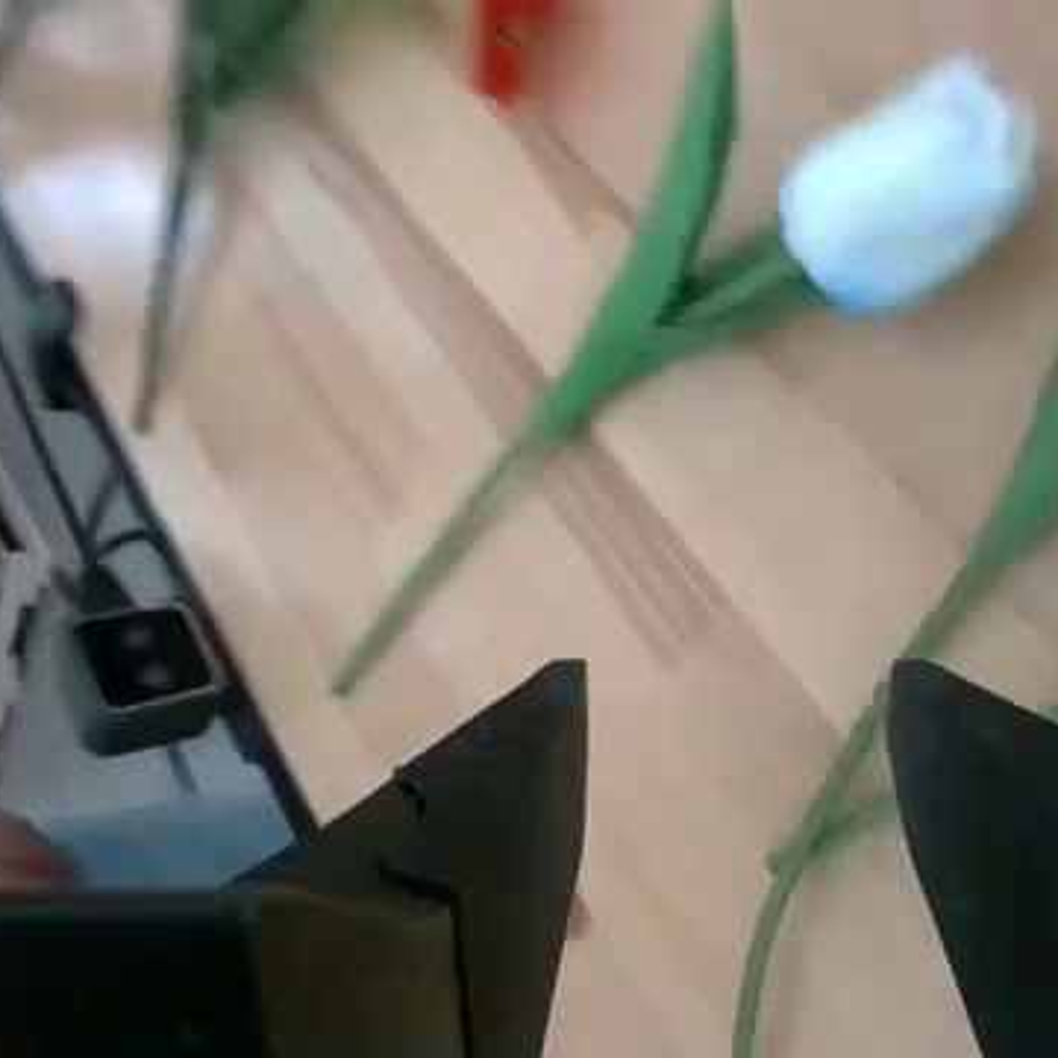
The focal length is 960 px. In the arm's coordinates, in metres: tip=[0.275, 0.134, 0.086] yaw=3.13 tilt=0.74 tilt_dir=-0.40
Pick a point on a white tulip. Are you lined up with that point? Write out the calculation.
White tulip: pixel (903, 180)
Going straight down, the gripper lands at: (1017, 595)
Error right in the picture ≈ -0.008 m
Error up in the picture ≈ 0.070 m
Picture right, in the arm's axes = (cos(yaw), sin(yaw)) = (cos(3.13), sin(3.13)) = (-1.000, 0.012)
Picture up, in the arm's axes = (-sin(yaw), cos(yaw)) = (-0.012, -1.000)
Move = error right * picture right + error up * picture up = -0.008 * (-1.000, 0.012) + 0.070 * (-0.012, -1.000) = (0.007, -0.070) m
Goal = tip + move = (0.275, 0.134) + (0.007, -0.070) = (0.282, 0.064) m
Distance to move = sqrt(0.007^2 + (-0.070)^2) = 0.070 m
Lined up (within 0.02 m)? 0.070 >= 0.02, so no
